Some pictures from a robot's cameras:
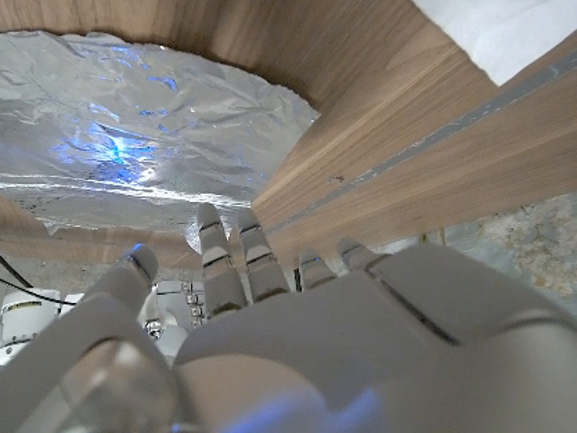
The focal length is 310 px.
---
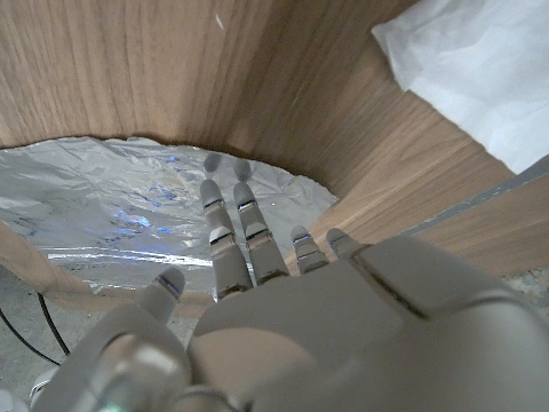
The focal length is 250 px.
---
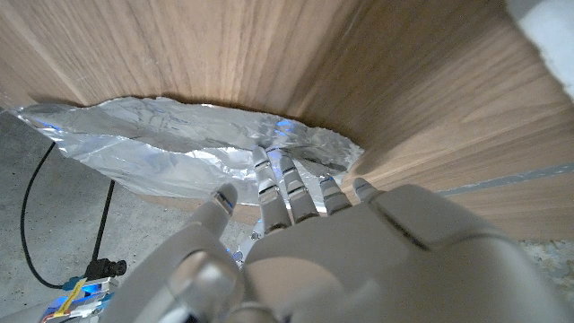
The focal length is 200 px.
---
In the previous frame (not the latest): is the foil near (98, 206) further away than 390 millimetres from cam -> no
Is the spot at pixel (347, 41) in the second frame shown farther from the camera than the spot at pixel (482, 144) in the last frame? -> no
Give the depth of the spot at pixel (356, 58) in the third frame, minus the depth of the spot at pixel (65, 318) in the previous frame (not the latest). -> -506 millimetres
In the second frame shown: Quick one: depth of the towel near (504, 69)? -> 133 millimetres
